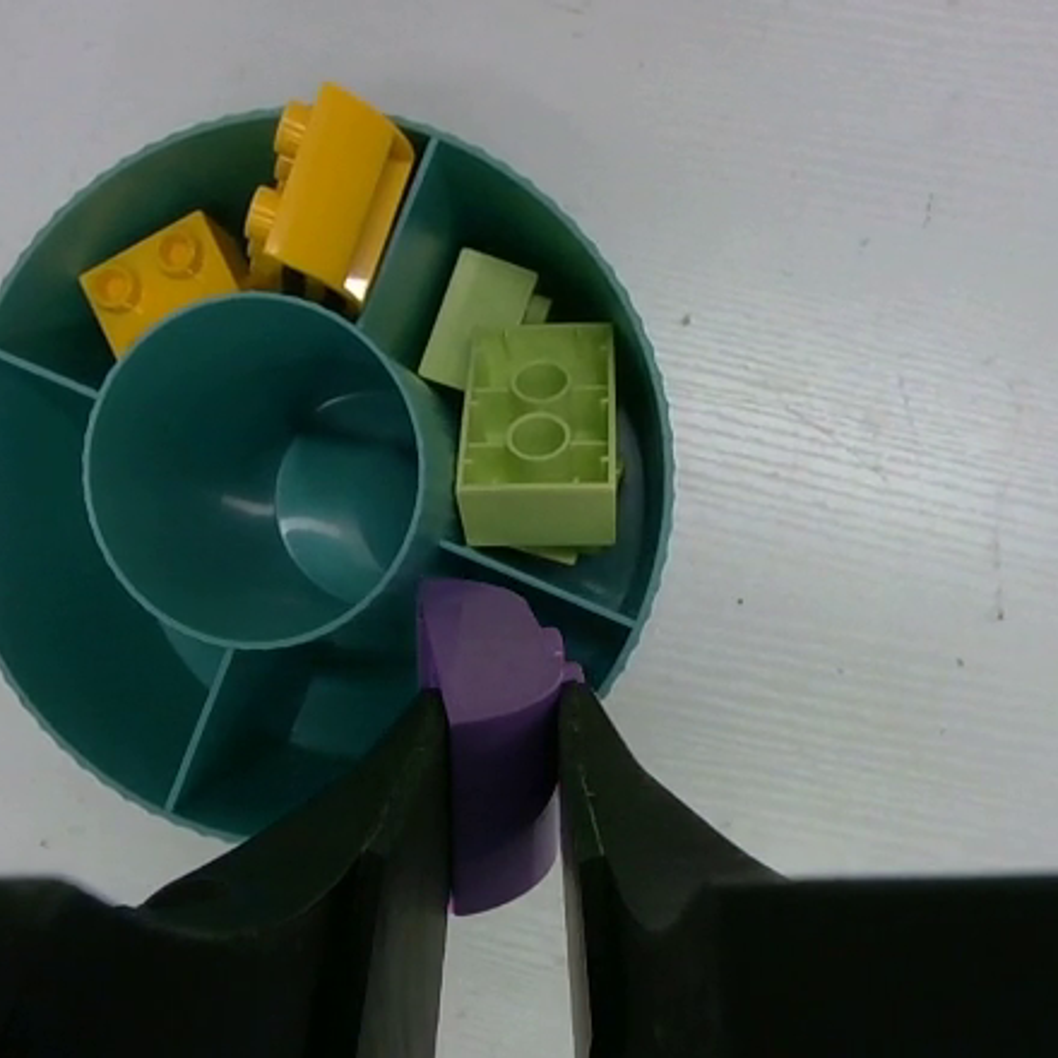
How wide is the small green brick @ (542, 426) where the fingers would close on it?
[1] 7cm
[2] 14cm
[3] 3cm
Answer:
3
